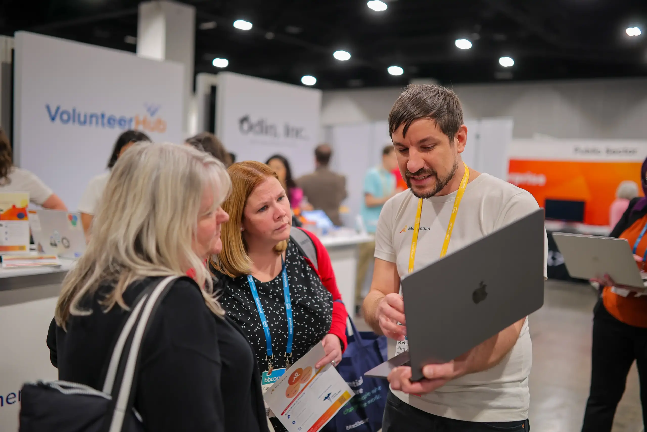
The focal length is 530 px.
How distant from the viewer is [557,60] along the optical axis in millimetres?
9703

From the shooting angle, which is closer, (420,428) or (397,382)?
(397,382)

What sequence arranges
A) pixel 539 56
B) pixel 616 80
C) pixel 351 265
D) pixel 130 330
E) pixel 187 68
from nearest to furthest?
1. pixel 130 330
2. pixel 351 265
3. pixel 187 68
4. pixel 539 56
5. pixel 616 80

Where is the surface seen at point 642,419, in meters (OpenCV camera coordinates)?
(2.10, 1.34, 3.51)

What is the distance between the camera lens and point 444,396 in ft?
4.21

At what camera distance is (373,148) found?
8.32 metres

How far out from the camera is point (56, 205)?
3625 millimetres

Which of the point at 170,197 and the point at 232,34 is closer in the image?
the point at 170,197

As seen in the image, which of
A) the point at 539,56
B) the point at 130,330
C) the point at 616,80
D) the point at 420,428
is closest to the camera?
the point at 130,330

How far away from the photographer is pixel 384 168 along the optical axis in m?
6.10

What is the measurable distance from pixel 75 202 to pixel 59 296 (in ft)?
13.7

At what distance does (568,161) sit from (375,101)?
595 centimetres

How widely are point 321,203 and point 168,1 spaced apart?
3.43m

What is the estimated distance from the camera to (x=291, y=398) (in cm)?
168

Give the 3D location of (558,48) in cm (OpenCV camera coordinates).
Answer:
(375, -267, 850)

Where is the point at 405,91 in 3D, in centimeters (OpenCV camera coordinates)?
(21, -31, 135)

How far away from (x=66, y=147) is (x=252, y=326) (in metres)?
3.77

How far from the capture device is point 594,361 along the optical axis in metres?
2.38

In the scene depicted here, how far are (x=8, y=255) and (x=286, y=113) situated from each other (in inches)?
169

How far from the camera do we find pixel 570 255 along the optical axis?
2.67 metres

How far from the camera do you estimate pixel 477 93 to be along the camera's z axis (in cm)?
1259

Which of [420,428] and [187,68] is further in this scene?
[187,68]

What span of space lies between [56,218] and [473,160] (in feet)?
21.7
